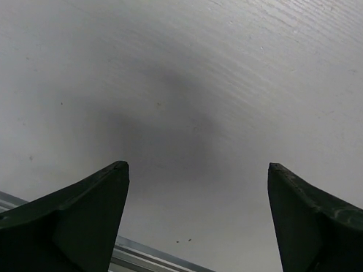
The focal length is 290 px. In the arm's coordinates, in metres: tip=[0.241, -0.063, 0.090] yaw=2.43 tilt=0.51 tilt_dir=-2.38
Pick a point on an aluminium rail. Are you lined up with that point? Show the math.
Aluminium rail: pixel (199, 269)
Where the gripper would land: (195, 120)
Offset right in the picture: about 0.000 m
Offset up in the picture: about -0.165 m
Picture right, in the arm's axes = (cos(yaw), sin(yaw)) = (cos(2.43), sin(2.43)) = (-0.757, 0.653)
Picture up, in the arm's axes = (-sin(yaw), cos(yaw)) = (-0.653, -0.757)
Move = offset right * picture right + offset up * picture up = 0.000 * (-0.757, 0.653) + (-0.165) * (-0.653, -0.757) = (0.108, 0.125) m
New position = tip + move = (0.241, -0.063) + (0.108, 0.125) = (0.349, 0.062) m
Length of the move = sqrt(0.108^2 + 0.125^2) = 0.165 m
Lined up (within 0.02 m)? 0.165 >= 0.02, so no
